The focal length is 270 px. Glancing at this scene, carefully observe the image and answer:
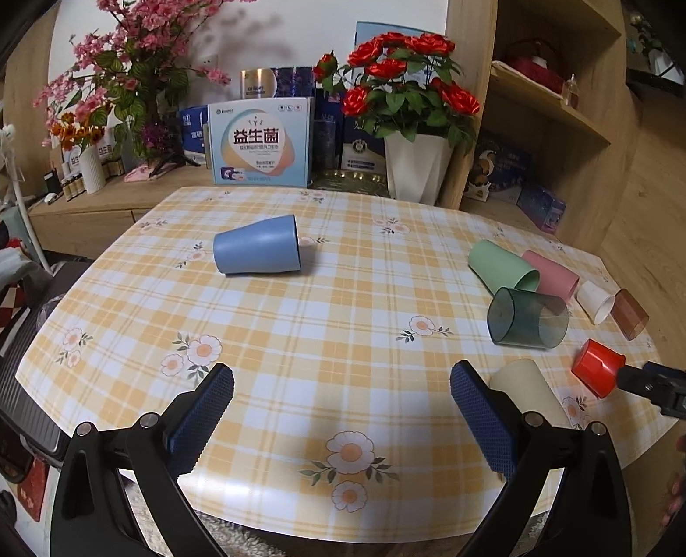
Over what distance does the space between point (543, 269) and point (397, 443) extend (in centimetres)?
34.2

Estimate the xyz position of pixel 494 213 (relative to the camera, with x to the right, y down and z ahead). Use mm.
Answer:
(442, -191, 685)

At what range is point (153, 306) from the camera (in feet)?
0.909

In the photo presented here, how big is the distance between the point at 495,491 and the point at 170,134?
117.8cm

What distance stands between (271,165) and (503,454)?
71.0 centimetres

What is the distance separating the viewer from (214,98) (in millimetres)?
751

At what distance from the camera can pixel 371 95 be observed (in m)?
0.424

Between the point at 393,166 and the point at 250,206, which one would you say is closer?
the point at 250,206

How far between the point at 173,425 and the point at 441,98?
1.799 ft

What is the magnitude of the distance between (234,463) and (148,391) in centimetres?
11.4

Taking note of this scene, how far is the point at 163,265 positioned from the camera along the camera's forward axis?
1.113 ft

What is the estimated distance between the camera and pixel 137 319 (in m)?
0.257

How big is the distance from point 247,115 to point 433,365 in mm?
660

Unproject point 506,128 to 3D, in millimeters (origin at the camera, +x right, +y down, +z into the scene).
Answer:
(559, -517, 696)

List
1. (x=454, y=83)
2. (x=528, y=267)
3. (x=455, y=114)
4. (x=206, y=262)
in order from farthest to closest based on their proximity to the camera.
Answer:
(x=455, y=114)
(x=454, y=83)
(x=206, y=262)
(x=528, y=267)

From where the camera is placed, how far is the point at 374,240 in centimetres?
43.5

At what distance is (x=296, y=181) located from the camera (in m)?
0.661

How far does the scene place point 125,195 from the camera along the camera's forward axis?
65.1cm

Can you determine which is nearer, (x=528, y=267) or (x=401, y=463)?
(x=401, y=463)

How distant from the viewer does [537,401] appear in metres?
0.165

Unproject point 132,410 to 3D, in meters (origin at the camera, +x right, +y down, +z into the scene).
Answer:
(-0.200, 0.123, 0.174)

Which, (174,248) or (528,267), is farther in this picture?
(174,248)

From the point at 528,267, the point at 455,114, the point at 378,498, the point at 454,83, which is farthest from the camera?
the point at 455,114
